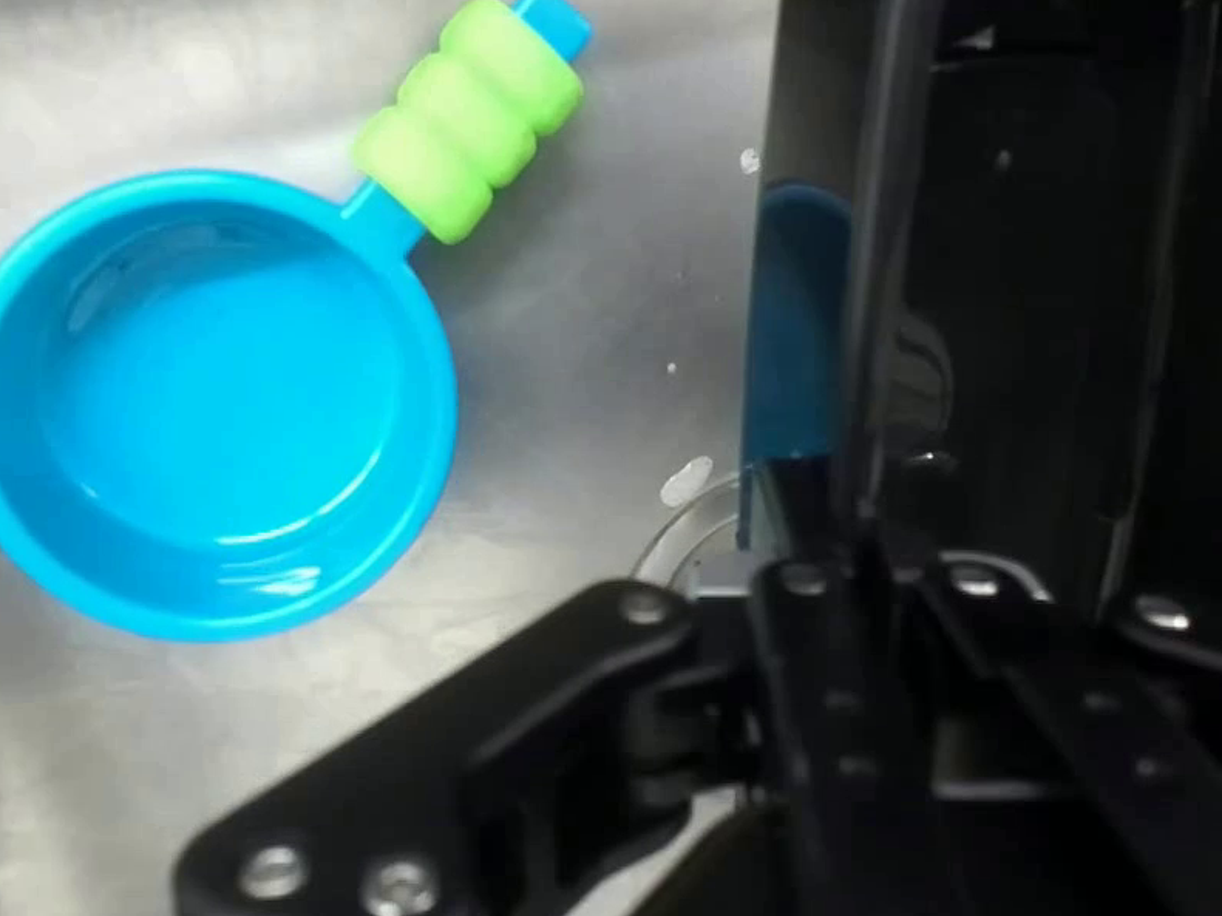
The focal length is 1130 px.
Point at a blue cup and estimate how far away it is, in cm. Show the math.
Position in the image: (206, 380)
Endpoints: (188, 170), (218, 639)
Apparent size = √((218 − 188)² + (639 − 170)²) = 470 px
Real size ≈ 11.6 cm
Depth = focal length × real size / apparent size = 1130 × 11.6 / 470 = 27.9 cm
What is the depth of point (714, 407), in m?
0.358
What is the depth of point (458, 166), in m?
0.267
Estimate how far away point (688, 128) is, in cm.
33.5
